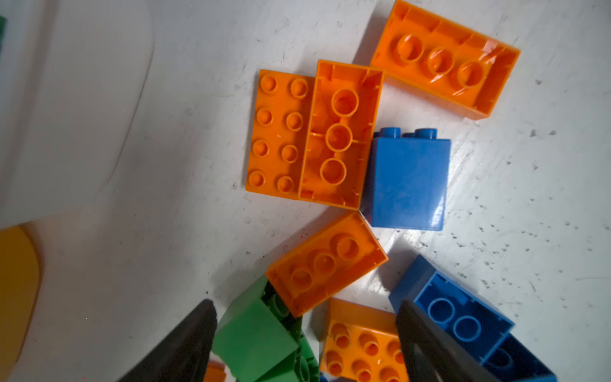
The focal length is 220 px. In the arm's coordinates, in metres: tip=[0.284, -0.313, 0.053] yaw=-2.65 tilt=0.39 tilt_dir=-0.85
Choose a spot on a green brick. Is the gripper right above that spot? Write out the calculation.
Green brick: pixel (258, 334)
Where the gripper would land: (307, 274)
Gap right in the image ≈ -0.023 m
Gap up in the image ≈ -0.022 m
Image right, in the arm's axes = (cos(yaw), sin(yaw)) = (cos(-2.65), sin(-2.65)) = (-0.882, -0.472)
Image up, in the arm's axes = (-sin(yaw), cos(yaw)) = (0.472, -0.882)
Move = gap right · image right + gap up · image up = -0.023 · (-0.882, -0.472) + (-0.022) · (0.472, -0.882) = (0.010, 0.030) m
Goal = tip + move = (0.284, -0.313) + (0.010, 0.030) = (0.294, -0.283) m
Length of the move = √(0.010² + 0.030²) = 0.032 m
Lined up (within 0.02 m)? 0.032 ≥ 0.02, so no
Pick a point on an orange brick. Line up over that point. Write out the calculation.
Orange brick: pixel (360, 344)
Where the gripper would land: (307, 274)
Gap right in the image ≈ 0.031 m
Gap up in the image ≈ -0.034 m
Image right, in the arm's axes = (cos(yaw), sin(yaw)) = (cos(-2.65), sin(-2.65)) = (-0.882, -0.472)
Image up, in the arm's axes = (-sin(yaw), cos(yaw)) = (0.472, -0.882)
Move = gap right · image right + gap up · image up = 0.031 · (-0.882, -0.472) + (-0.034) · (0.472, -0.882) = (-0.043, 0.015) m
Goal = tip + move = (0.284, -0.313) + (-0.043, 0.015) = (0.241, -0.298) m
Length of the move = √((-0.043)² + 0.015²) = 0.046 m
Already lined up (within 0.02 m)? 0.046 ≥ 0.02, so no
